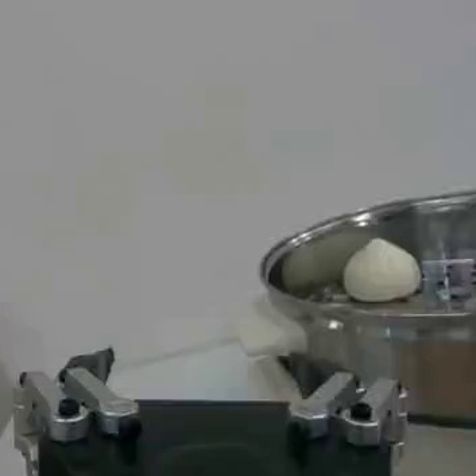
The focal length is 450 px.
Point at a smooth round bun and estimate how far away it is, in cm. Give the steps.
Position in the image: (382, 269)
Edge pixels: (382, 239), (382, 301)
Apparent span = 301 - 239 = 62 px
True span ≈ 6.3 cm
Depth = focal length × true span / apparent span = 450 × 6.3 / 62 = 45.7 cm
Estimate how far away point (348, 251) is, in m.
0.487
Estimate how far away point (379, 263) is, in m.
0.437
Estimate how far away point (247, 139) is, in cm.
69.6
